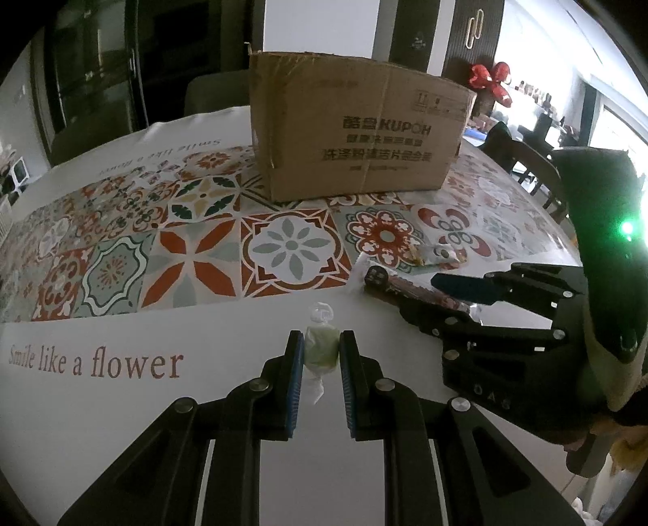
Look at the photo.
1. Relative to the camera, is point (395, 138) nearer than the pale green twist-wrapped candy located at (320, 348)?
No.
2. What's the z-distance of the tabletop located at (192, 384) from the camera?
5.2 inches.
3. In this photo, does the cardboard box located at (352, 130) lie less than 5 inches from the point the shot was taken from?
No.
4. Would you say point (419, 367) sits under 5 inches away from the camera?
No.
